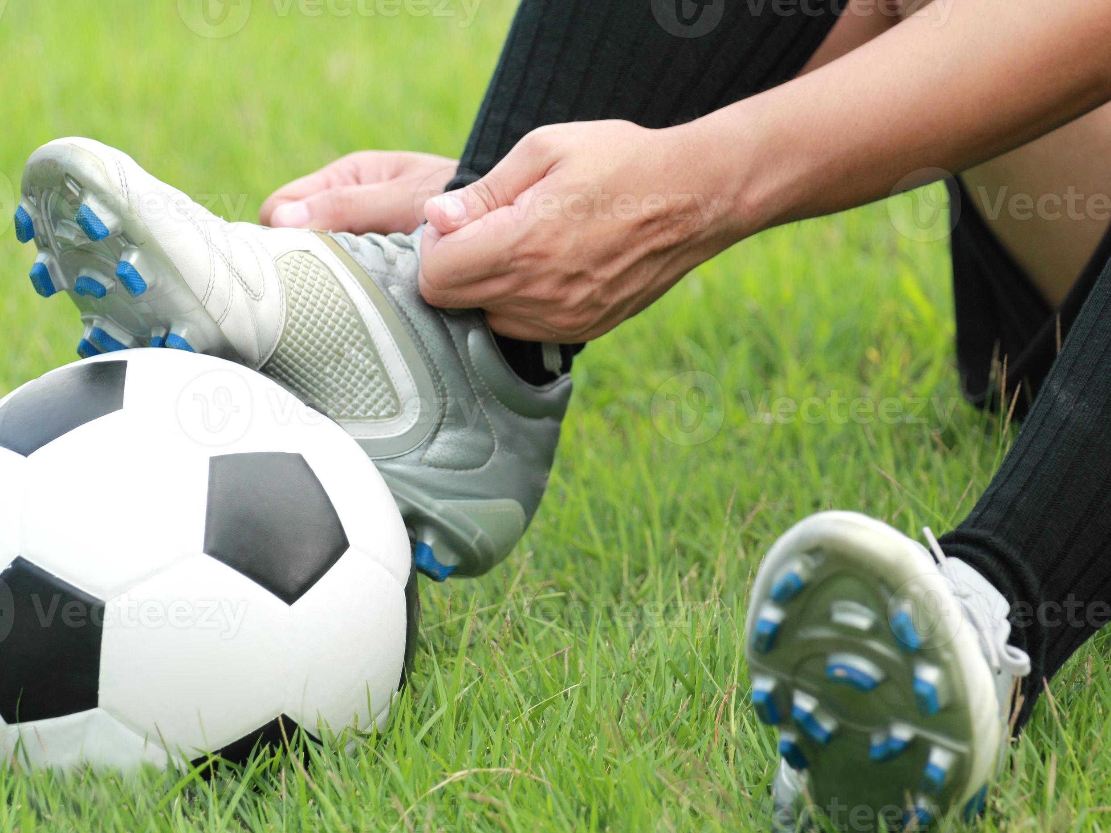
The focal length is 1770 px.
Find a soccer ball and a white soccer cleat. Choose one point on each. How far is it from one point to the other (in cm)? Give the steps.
Soccer ball: at (154, 569), depth ≈ 71.6 cm
White soccer cleat: at (307, 338), depth ≈ 84.3 cm
Difference across the image ≈ 11.1 cm
Depth difference = 84.3 − 71.6 = 12.7 cm
Straight-line distance = √(difference across the image² + depth difference²) = √(11.1² + 12.7²) = 16.9 cm
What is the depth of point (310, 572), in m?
0.739
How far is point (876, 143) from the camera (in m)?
0.789
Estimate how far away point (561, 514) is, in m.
1.023
